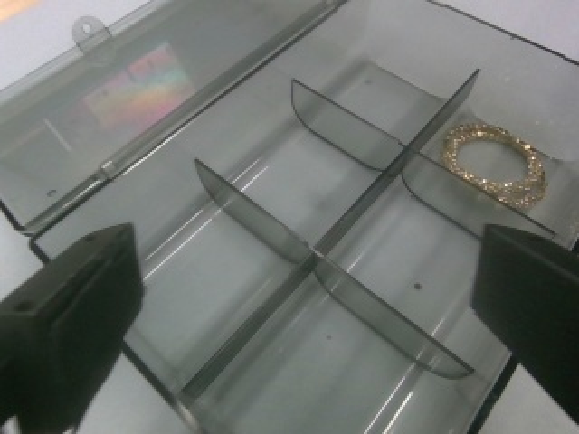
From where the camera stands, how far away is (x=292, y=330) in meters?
0.144

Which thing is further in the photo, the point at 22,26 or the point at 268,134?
the point at 22,26

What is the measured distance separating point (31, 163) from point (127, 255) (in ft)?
0.464

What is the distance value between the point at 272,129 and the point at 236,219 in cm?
5.2

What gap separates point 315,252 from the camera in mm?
133

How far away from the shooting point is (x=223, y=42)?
0.743 ft

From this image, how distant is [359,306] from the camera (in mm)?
139

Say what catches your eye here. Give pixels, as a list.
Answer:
- gold bracelet [491, 161]

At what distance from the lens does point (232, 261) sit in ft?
0.516

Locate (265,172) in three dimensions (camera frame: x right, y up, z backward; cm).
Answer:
(-1.1, 2.0, -17.8)

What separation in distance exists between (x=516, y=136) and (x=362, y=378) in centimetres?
13.8

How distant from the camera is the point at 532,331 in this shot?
0.074 metres

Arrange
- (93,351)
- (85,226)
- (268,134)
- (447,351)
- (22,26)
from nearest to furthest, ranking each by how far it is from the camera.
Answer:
(93,351) → (447,351) → (85,226) → (268,134) → (22,26)

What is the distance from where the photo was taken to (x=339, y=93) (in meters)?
0.203

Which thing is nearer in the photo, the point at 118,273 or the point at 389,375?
the point at 118,273

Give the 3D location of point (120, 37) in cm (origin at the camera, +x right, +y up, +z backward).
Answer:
(-10.1, 10.7, -22.8)

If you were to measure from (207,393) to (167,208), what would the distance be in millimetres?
77

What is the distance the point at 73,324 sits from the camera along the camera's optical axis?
5.8 centimetres
